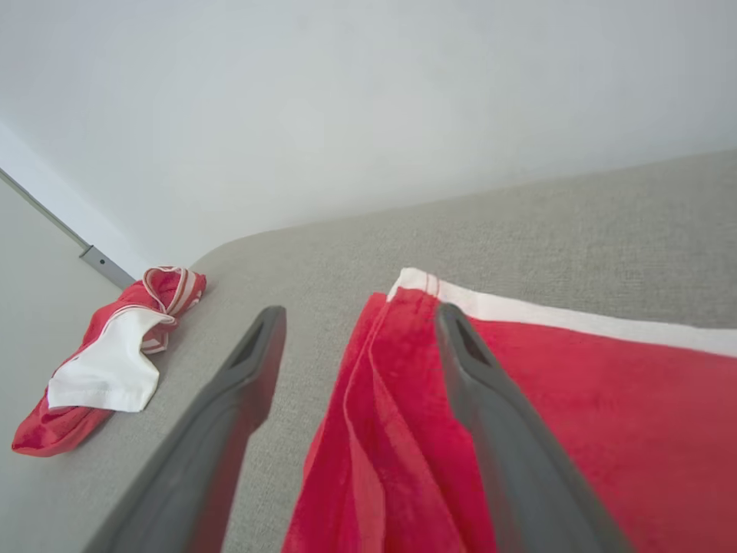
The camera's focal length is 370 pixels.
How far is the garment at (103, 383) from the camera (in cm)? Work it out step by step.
Physical size ≈ 23.0 cm
Edge pixels: (57, 453), (180, 267)
Apparent size = sqrt((180 - 57)^2 + (453 - 267)^2) = 223 px
Depth = focal length * physical size / apparent size = 370 * 23.0 / 223 = 38.2 cm
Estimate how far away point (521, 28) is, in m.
0.351
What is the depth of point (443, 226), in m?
0.346
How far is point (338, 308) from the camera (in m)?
0.328
